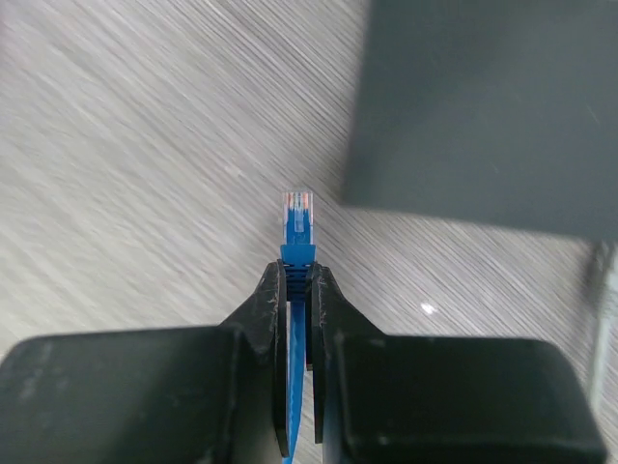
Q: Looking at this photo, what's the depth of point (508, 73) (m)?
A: Estimated at 0.177 m.
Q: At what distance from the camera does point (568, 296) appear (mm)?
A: It's 183 mm away.
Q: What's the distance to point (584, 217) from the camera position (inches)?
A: Roughly 7.1 in.
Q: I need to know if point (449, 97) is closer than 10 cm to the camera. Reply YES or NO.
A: NO
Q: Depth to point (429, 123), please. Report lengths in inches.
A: I'd estimate 7.0 in.
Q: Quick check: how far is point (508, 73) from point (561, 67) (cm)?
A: 2.5 cm
